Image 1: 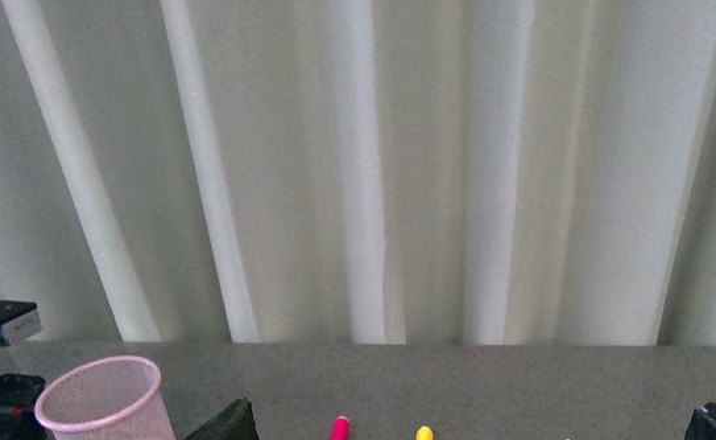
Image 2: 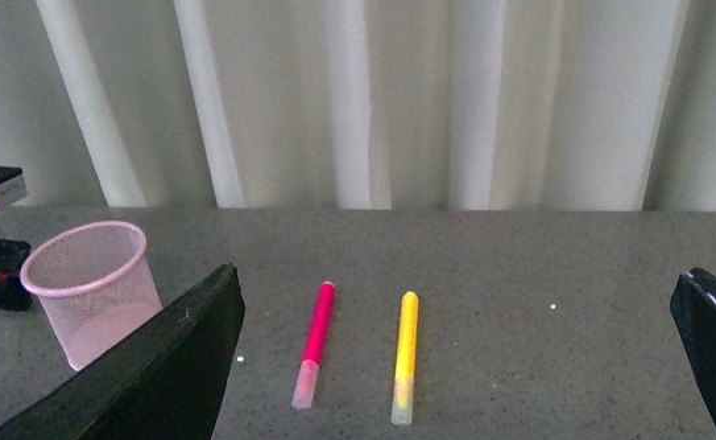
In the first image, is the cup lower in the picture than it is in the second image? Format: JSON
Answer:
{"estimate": "yes"}
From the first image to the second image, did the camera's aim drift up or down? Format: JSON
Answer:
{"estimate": "down"}
